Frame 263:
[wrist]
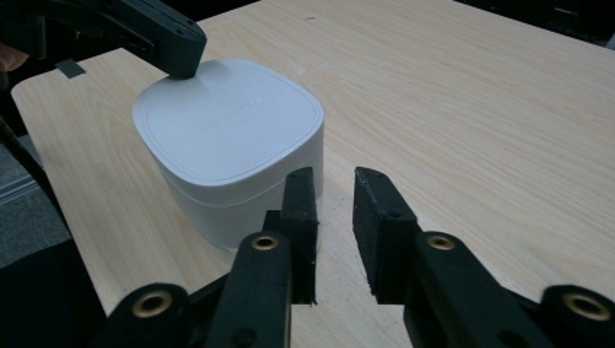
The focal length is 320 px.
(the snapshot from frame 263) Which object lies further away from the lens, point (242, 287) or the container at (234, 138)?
The container at (234, 138).
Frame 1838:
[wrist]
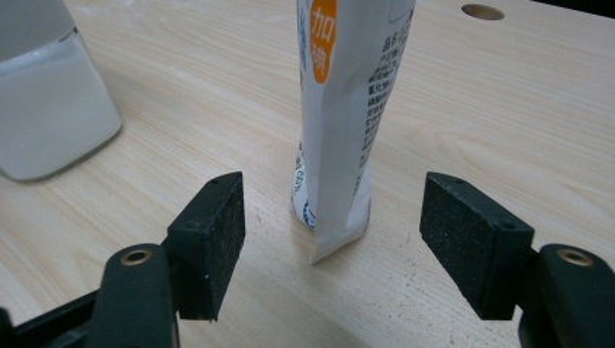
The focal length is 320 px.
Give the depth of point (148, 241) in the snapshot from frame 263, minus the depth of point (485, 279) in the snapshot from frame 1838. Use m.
0.157 m.
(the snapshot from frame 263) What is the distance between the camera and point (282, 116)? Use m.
Approximately 0.139 m.
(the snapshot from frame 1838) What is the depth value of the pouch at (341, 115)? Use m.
Approximately 0.079 m.
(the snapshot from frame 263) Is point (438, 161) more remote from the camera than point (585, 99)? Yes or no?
No.
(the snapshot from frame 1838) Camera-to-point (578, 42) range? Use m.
Approximately 0.330 m.
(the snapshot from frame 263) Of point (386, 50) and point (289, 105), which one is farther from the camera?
Point (386, 50).
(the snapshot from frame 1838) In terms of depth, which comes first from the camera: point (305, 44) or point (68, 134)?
Point (305, 44).
